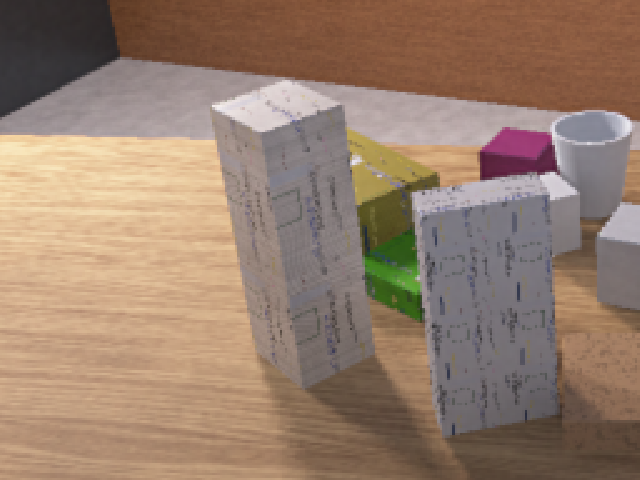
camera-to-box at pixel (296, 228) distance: 82cm
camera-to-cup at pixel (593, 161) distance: 101cm
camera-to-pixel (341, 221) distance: 84cm
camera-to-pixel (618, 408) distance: 76cm
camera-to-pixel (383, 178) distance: 103cm
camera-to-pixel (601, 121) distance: 106cm
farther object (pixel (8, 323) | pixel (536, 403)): pixel (8, 323)
